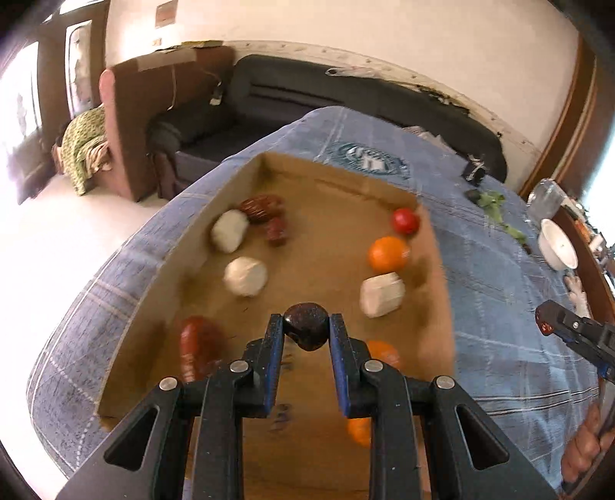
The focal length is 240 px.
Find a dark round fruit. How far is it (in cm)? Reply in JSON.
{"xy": [306, 320], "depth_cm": 11.2}
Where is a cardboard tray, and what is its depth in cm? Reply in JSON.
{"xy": [338, 210], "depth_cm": 25.9}
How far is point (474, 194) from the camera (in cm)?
37.4
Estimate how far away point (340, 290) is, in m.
0.192
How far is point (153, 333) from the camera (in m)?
0.127
